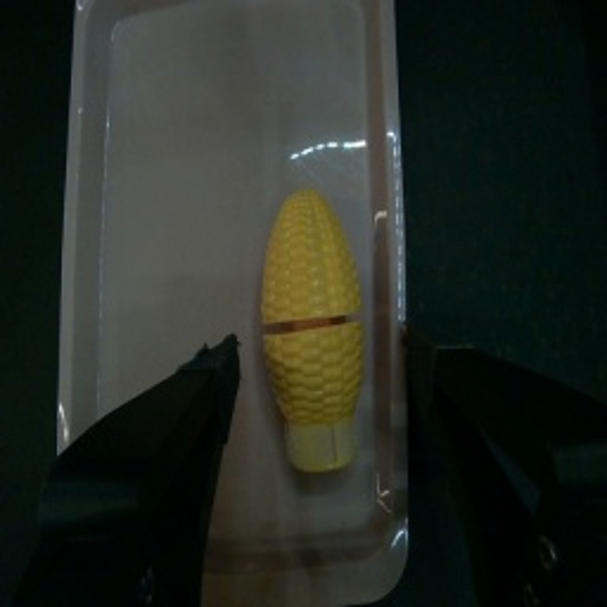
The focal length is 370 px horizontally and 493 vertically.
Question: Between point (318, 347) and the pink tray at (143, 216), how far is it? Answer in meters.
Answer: 0.095 meters

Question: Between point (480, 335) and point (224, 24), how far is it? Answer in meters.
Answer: 0.157 meters

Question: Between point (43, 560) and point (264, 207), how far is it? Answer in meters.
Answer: 0.121 meters

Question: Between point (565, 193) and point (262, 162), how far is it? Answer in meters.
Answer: 0.131 meters

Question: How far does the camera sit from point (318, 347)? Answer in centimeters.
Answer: 13.0 centimeters

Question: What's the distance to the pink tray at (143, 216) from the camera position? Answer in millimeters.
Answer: 167 millimeters

